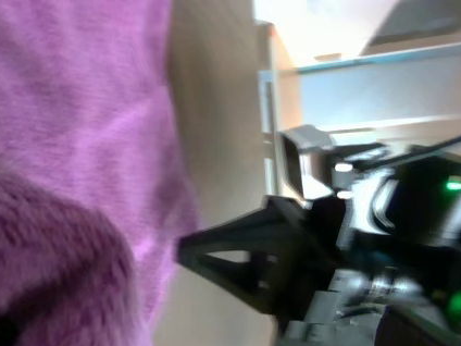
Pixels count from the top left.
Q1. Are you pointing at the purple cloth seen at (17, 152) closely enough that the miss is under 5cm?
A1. No.

